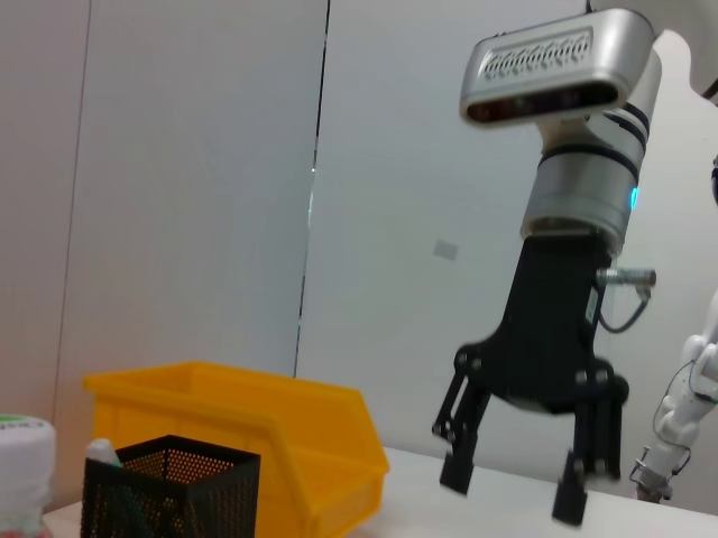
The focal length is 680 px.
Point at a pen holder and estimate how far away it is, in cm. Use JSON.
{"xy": [177, 487], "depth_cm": 35.1}
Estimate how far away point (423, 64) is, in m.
0.898
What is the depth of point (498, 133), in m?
0.853
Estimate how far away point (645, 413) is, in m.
2.366
